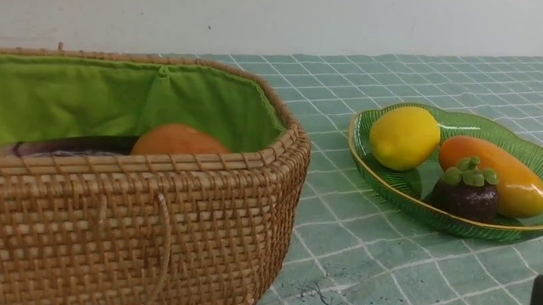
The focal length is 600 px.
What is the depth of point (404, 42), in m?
0.915
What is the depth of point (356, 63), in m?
0.864
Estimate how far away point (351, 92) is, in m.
0.769
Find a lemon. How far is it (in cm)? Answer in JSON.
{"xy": [405, 129], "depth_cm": 59.2}
